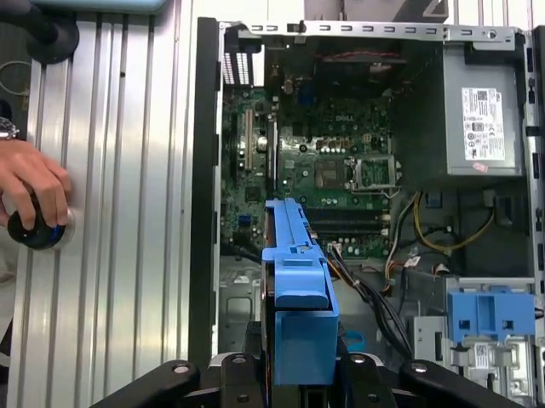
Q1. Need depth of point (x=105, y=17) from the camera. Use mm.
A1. 519 millimeters.

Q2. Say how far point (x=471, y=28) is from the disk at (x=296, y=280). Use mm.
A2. 372 millimeters.

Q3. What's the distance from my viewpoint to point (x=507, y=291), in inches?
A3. 13.0 inches.

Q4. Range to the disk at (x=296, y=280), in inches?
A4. 4.4 inches.

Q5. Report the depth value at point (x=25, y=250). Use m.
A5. 0.484 meters.

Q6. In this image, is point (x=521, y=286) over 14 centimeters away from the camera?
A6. Yes.

